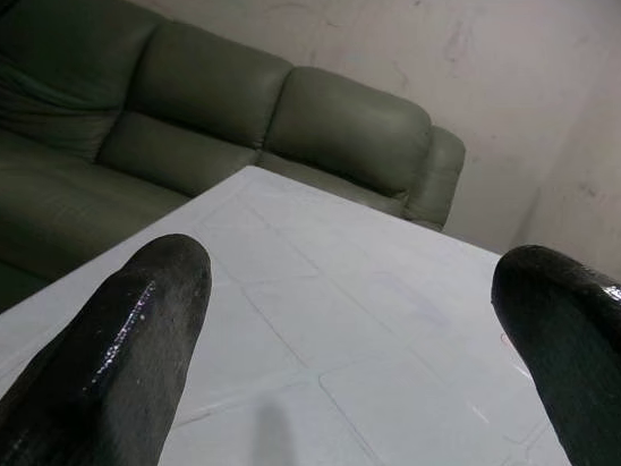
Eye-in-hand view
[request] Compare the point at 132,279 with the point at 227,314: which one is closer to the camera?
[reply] The point at 132,279.
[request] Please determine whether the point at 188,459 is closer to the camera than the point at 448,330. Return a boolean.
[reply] True
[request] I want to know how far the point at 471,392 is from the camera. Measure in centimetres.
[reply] 34.1 centimetres.
